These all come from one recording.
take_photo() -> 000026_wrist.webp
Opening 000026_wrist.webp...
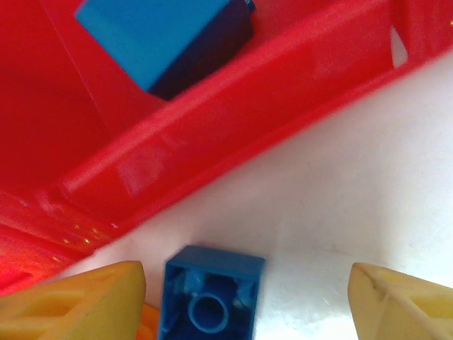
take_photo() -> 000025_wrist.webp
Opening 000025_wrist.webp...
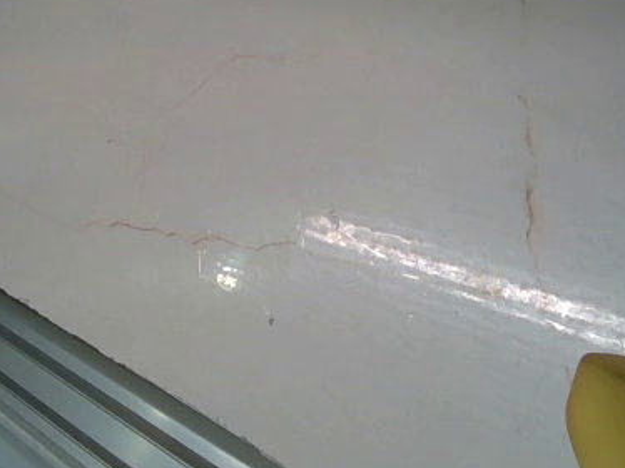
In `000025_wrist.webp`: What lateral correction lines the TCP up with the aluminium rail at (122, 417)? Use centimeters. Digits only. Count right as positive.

-5.4

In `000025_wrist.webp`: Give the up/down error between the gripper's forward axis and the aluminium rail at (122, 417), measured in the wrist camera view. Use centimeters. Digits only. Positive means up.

-17.0

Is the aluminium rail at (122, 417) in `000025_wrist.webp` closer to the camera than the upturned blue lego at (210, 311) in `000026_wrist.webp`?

no

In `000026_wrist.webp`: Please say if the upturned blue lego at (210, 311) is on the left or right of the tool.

left

